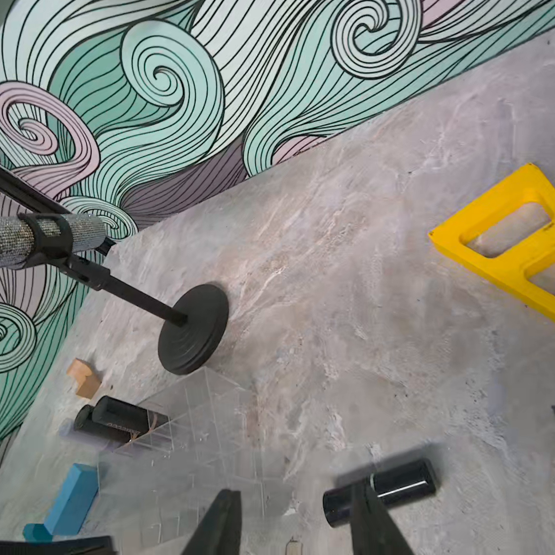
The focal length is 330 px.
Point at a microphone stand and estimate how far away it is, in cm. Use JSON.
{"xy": [194, 320], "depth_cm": 39.2}
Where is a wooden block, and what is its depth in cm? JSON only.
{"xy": [88, 382], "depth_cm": 48.4}
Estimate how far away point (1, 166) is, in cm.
61.4
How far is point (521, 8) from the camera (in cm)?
31.9
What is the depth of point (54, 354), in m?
0.667
